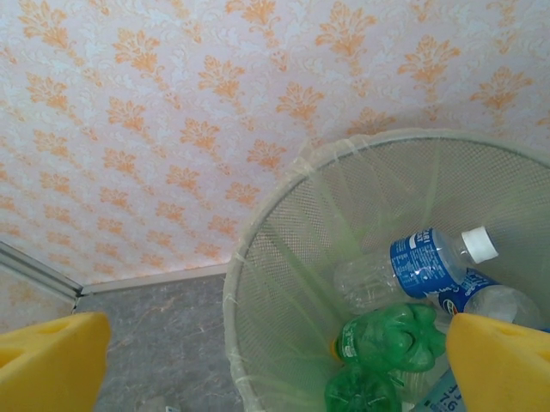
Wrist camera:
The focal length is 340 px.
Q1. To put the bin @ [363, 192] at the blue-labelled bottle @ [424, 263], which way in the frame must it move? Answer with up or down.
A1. Down

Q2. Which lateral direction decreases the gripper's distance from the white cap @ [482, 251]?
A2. Right

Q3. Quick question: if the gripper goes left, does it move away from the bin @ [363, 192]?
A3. Yep

